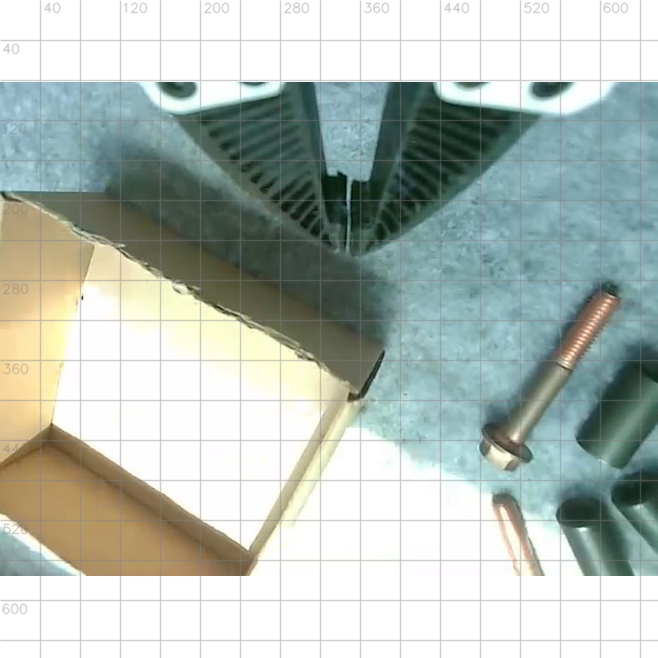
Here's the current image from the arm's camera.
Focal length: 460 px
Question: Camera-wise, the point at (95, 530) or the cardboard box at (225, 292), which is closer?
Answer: the cardboard box at (225, 292)

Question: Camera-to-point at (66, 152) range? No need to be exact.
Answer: 215 mm

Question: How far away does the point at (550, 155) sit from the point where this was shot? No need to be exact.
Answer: 156 mm

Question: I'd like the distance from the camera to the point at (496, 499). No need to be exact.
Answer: 191 mm

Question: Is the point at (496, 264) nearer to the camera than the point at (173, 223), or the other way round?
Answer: the point at (496, 264)

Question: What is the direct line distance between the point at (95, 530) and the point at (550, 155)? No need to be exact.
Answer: 260 mm

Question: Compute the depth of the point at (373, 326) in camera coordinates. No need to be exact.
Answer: 191 mm

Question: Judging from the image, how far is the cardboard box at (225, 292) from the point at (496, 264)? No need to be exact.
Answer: 99 mm

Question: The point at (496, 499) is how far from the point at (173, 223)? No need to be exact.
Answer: 181 mm

